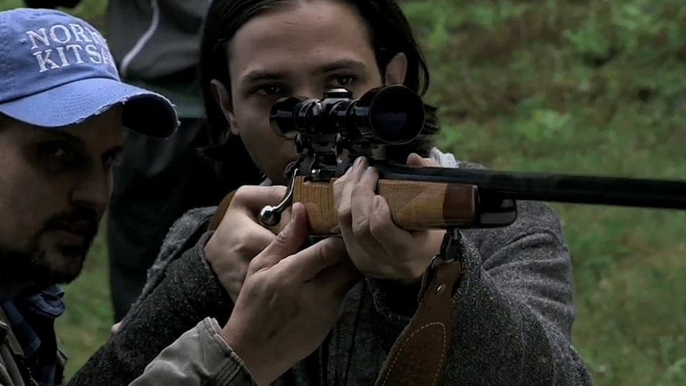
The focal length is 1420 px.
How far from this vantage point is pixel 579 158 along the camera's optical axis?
961 cm

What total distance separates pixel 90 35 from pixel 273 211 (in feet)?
2.94

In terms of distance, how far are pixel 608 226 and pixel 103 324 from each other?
320 centimetres

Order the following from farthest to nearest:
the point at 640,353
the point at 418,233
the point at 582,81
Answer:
the point at 582,81, the point at 640,353, the point at 418,233

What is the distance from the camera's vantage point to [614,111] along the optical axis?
10268 mm

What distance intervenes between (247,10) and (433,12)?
9182mm

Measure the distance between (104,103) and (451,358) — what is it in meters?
1.11

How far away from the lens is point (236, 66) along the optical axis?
3.69 meters

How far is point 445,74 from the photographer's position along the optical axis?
458 inches

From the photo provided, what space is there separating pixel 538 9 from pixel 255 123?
8955 millimetres

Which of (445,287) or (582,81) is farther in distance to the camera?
(582,81)

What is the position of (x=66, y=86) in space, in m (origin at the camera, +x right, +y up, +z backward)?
(-0.69, 0.26, -3.51)

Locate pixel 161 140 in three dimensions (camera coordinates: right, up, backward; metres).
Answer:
(-0.72, 0.21, -5.60)

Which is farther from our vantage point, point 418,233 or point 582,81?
point 582,81

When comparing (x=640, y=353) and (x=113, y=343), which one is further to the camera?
(x=640, y=353)

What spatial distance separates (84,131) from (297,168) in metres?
0.68

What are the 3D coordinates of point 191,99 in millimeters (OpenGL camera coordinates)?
(-595, 367, -5569)

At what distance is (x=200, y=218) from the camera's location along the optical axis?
157 inches

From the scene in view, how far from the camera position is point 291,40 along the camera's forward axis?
11.6ft

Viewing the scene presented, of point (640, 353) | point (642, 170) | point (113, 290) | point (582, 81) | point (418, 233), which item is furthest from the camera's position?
point (582, 81)

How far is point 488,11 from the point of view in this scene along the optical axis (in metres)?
12.5

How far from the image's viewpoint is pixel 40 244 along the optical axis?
342 centimetres

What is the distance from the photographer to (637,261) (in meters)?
8.14
